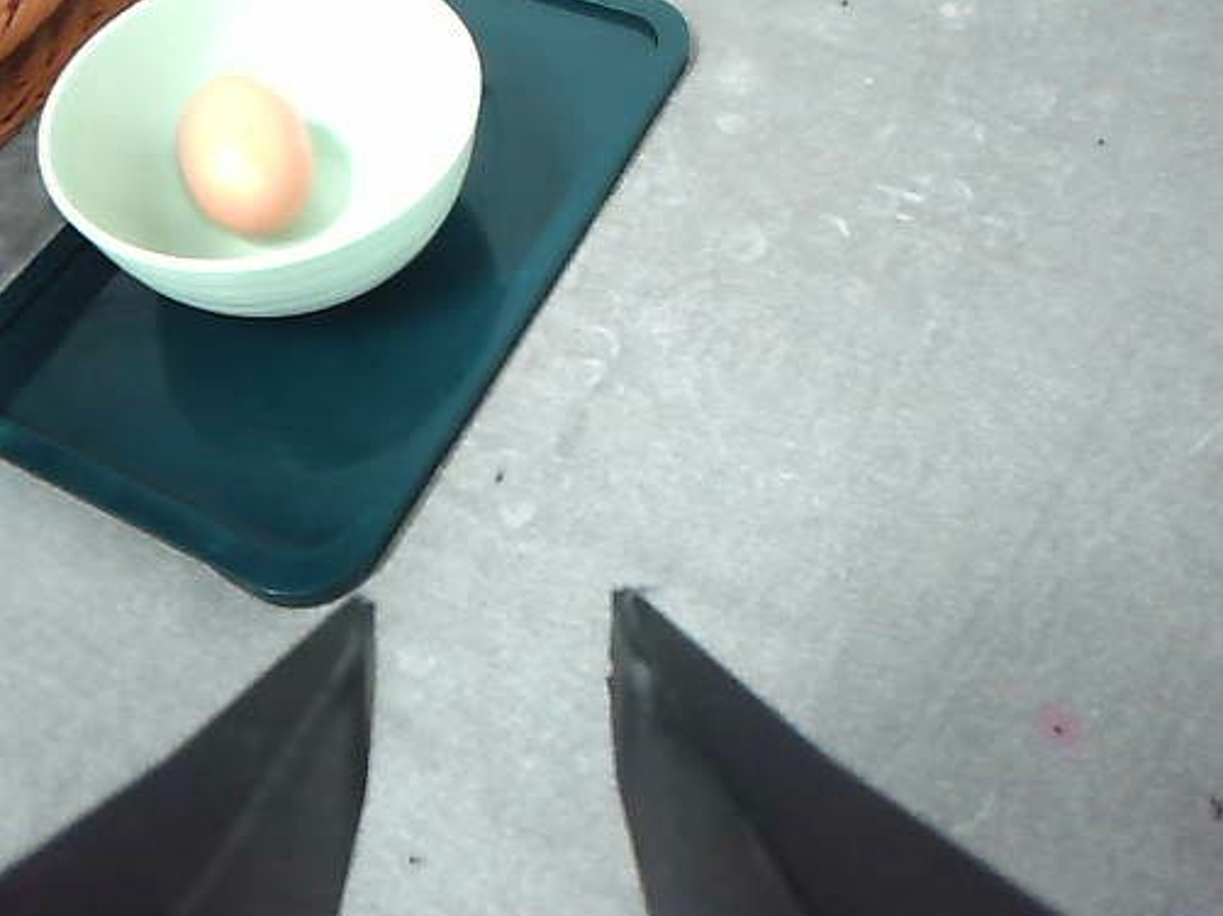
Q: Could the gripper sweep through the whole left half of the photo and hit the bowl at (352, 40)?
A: Yes
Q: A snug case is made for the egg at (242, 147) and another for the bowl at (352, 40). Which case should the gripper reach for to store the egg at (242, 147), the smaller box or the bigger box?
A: The smaller box
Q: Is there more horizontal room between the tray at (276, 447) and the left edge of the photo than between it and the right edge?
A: No
